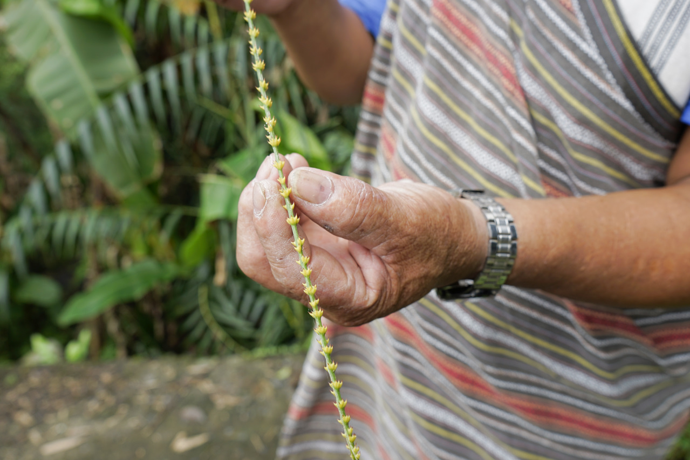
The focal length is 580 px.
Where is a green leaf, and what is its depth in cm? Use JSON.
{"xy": [116, 289], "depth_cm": 100.3}
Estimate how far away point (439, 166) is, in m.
0.398
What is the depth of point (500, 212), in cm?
30.9
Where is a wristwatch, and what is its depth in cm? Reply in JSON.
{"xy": [494, 253], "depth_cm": 30.6}
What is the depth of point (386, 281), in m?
0.288
